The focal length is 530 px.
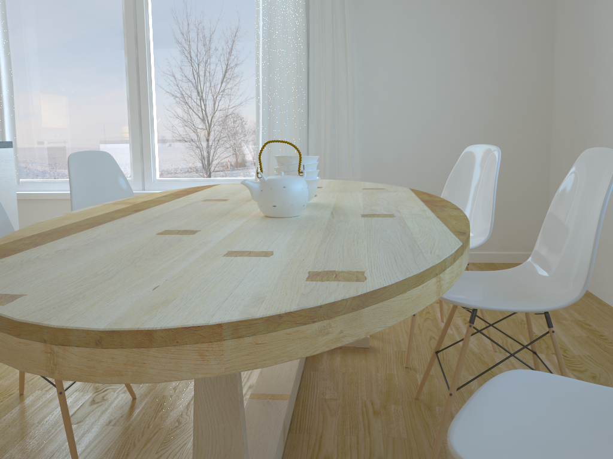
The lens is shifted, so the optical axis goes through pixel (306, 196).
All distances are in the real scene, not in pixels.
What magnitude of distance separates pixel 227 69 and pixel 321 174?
3.62 feet

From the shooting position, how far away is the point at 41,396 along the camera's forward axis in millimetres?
1970

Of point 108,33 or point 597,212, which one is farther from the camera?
point 108,33

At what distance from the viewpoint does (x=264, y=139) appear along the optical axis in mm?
3900

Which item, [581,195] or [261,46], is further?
[261,46]

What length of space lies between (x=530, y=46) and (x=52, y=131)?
3.68 metres

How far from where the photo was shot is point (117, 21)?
13.4ft

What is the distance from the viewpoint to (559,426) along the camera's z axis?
89 centimetres

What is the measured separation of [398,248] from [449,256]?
99 millimetres

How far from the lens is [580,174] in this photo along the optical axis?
1.65 meters

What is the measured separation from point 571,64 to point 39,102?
3.93 metres

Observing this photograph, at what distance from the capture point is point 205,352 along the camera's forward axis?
626 millimetres

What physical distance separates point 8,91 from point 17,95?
0.43ft

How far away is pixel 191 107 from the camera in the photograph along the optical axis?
4114 millimetres

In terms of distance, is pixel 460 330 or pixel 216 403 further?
pixel 460 330

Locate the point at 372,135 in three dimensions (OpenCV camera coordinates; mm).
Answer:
(488, -449, 3911)

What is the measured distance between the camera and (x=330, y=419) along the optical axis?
1.78 m

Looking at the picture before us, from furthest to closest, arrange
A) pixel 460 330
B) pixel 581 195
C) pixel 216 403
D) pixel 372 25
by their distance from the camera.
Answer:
1. pixel 372 25
2. pixel 460 330
3. pixel 581 195
4. pixel 216 403

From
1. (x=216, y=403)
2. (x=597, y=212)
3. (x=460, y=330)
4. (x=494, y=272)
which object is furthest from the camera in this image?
(x=460, y=330)

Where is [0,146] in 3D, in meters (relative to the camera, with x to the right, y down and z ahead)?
(-1.73, -0.28, 3.00)

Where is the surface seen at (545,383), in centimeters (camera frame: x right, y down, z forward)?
(45, 36, 101)

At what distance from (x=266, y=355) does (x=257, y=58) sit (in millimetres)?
3491

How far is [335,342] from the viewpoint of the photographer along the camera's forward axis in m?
0.71
